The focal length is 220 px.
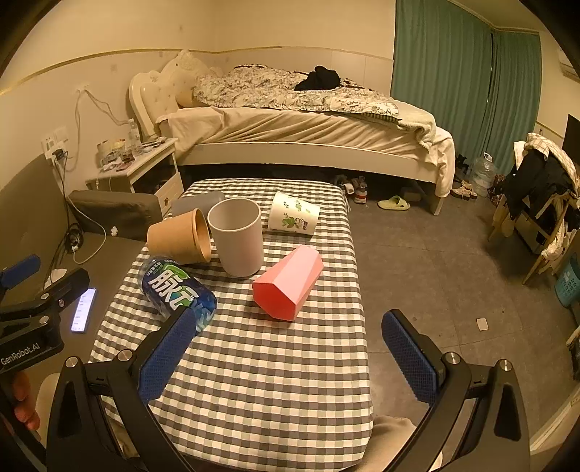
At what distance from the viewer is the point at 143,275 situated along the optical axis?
249 millimetres

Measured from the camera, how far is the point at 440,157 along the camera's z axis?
1.09m

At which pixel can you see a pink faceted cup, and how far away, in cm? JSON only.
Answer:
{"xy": [288, 287], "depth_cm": 25.3}

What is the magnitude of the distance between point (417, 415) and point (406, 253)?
82.0 centimetres

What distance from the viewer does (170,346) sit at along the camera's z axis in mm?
79

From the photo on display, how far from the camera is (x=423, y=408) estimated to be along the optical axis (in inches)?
20.78

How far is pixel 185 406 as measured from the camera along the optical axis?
0.19m

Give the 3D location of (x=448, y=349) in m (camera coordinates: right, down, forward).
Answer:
(0.668, 0.443, 0.683)

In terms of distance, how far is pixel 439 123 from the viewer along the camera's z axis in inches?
84.07

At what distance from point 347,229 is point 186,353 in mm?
350

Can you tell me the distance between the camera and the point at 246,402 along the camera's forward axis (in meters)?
0.20

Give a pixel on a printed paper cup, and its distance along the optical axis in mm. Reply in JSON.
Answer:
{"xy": [294, 217], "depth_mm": 372}

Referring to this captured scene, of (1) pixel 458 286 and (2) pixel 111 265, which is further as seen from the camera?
(1) pixel 458 286

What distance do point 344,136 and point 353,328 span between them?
3.782ft

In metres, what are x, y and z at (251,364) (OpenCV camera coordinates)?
(-0.046, 0.144, 0.237)

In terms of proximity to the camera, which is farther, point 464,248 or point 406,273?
point 464,248

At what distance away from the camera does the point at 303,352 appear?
251 mm

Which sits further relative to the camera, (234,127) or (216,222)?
(234,127)

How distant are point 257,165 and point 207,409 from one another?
1541mm
